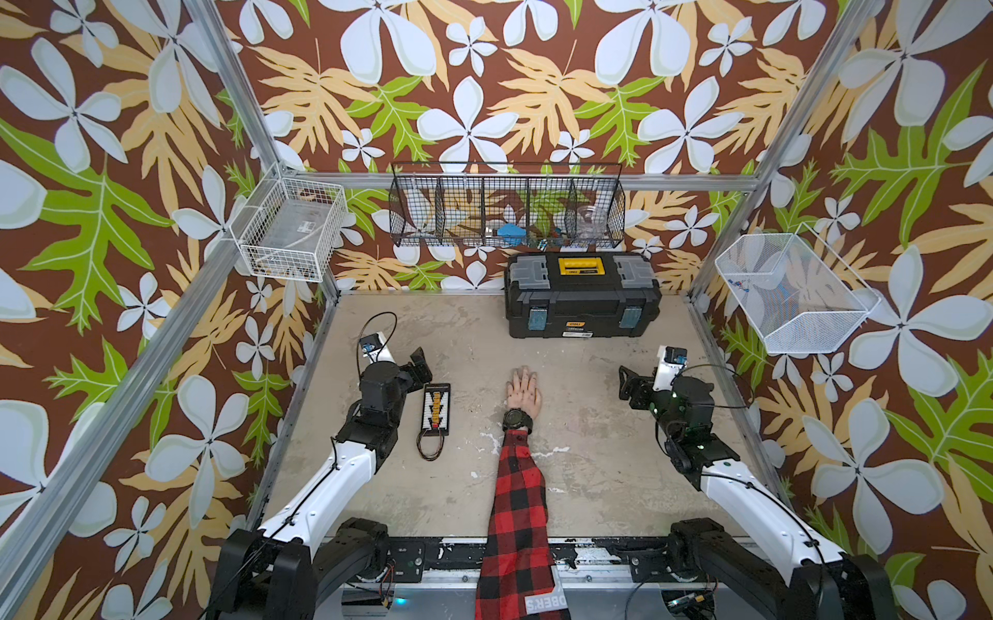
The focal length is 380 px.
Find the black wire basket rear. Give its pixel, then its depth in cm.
(470, 203), 100.5 cm
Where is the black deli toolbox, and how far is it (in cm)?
(548, 295), 98.7 cm
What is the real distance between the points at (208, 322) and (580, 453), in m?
0.831
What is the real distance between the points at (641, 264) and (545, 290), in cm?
29.7
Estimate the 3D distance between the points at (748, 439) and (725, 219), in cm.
59.6
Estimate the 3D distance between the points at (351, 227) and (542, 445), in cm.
79.3
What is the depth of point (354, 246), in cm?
113.2
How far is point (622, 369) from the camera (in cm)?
82.4
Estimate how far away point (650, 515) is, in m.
0.817
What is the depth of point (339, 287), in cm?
126.9
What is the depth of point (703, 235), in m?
1.098
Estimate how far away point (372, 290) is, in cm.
127.5
